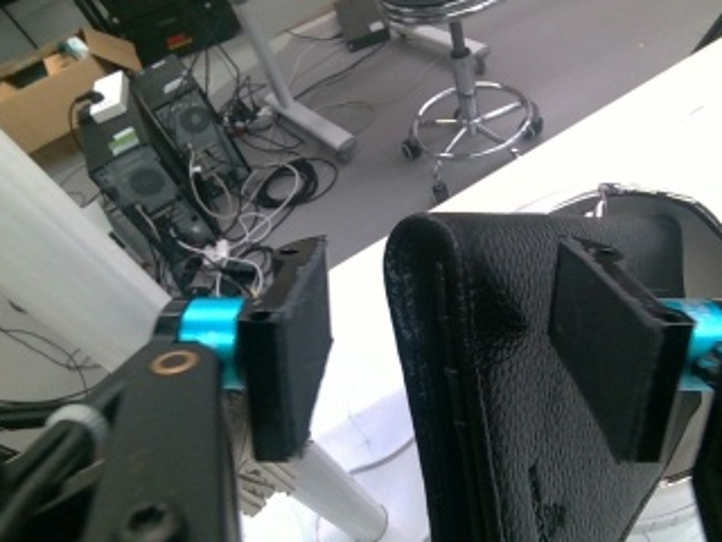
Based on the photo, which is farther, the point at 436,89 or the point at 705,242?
the point at 436,89

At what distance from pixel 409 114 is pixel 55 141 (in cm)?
137.5

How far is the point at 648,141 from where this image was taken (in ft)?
1.20

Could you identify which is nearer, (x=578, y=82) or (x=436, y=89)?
(x=578, y=82)

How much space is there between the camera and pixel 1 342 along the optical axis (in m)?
1.48

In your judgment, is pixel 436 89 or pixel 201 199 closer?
pixel 201 199

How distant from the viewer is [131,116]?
4.389 feet

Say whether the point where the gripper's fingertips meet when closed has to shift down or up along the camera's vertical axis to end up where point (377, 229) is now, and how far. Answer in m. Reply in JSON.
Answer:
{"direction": "up", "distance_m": 0.116}

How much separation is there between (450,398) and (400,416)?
166mm

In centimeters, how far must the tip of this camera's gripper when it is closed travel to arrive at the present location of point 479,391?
2.3

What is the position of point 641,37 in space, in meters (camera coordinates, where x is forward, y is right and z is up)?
(1.425, 0.861, 0.716)

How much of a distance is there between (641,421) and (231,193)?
156.5 cm

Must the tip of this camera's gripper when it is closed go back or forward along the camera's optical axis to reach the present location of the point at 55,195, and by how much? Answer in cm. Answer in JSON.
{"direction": "back", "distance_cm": 1.7}

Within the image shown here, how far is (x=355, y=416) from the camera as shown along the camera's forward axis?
0.28 m

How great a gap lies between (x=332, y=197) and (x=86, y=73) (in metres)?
1.13

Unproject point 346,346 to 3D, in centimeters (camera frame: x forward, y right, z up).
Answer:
(32.6, -0.9, -5.0)

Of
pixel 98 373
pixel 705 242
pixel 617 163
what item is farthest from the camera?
pixel 98 373

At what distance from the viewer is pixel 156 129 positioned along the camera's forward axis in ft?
4.52

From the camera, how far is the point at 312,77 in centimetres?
190.7

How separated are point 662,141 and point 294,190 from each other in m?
1.20

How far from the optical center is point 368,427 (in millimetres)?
276

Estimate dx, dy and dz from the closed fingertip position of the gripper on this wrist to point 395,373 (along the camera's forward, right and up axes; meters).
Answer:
(0.182, 0.002, -0.056)

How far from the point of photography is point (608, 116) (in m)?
0.40

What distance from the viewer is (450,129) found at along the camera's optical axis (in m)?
1.44

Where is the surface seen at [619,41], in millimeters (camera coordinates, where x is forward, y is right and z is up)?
(1442, 798, 708)

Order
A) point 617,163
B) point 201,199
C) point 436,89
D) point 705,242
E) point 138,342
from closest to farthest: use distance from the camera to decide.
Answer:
point 138,342
point 705,242
point 617,163
point 201,199
point 436,89

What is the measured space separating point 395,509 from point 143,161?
1214 millimetres
